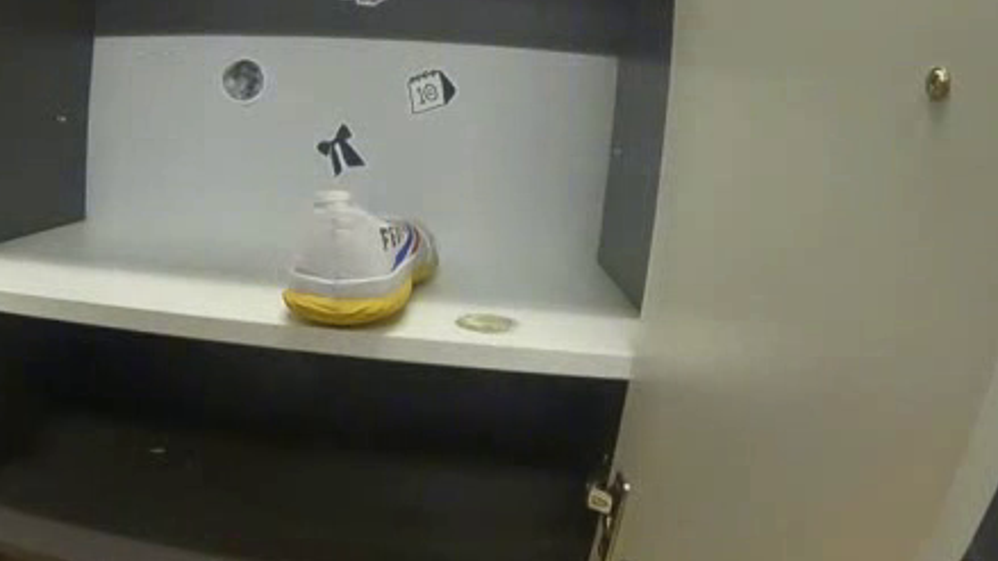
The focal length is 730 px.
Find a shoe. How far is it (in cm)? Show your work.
Pixel: (367, 257)
Opposite edges: (300, 246), (414, 286)
Apparent size = √((414 - 300)² + (286 - 246)²) = 121 px
True size ≈ 6.8 cm
Distance = focal length · true size / apparent size = 730 · 6.8 / 121 = 41.0 cm
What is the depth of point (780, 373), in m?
0.21
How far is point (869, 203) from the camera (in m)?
0.16
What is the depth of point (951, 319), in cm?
12.6
